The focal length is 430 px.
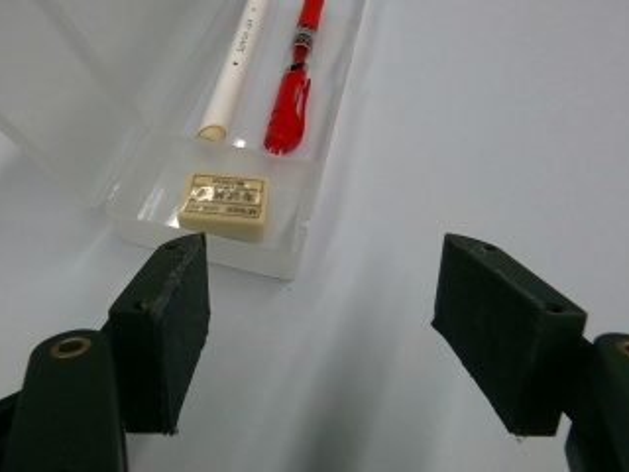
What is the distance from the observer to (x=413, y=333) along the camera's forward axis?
15.5 centimetres

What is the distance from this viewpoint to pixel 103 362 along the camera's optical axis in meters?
0.060

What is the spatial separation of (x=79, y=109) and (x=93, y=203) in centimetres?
3.3

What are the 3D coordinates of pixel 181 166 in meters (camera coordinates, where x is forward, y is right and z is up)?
(0.184, -0.058, 0.031)

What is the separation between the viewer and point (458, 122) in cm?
21.5

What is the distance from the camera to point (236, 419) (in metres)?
0.133

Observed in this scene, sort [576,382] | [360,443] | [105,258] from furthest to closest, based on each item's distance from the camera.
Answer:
[105,258]
[360,443]
[576,382]

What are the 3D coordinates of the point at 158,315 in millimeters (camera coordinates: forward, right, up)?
(67, -25, -13)

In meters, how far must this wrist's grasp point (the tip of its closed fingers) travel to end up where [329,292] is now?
0.048

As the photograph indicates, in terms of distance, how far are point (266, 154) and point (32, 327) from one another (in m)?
0.113

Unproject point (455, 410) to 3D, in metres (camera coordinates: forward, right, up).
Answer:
(0.142, 0.046, -0.057)

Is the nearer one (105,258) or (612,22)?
(105,258)

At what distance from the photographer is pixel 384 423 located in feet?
0.451

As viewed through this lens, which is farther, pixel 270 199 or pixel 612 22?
pixel 612 22

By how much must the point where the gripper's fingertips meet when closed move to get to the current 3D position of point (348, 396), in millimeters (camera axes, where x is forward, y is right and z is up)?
(27, 9, -45)

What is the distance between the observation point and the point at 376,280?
164mm

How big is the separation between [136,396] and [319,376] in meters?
0.083

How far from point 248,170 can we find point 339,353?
0.087 m

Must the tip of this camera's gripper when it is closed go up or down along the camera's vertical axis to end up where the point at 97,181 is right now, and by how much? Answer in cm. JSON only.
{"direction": "up", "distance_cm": 2.7}

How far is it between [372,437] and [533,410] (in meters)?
0.071

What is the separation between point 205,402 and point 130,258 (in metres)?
0.062

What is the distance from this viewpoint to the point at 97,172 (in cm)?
15.0

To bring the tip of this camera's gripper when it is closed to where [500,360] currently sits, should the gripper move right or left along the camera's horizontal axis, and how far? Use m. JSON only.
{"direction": "right", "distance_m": 0.032}

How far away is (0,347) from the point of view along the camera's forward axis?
0.136 m

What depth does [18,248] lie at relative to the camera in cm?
15.5

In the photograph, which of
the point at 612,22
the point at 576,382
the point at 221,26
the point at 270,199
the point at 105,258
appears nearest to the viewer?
the point at 576,382

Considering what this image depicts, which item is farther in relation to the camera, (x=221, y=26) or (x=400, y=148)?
(x=221, y=26)
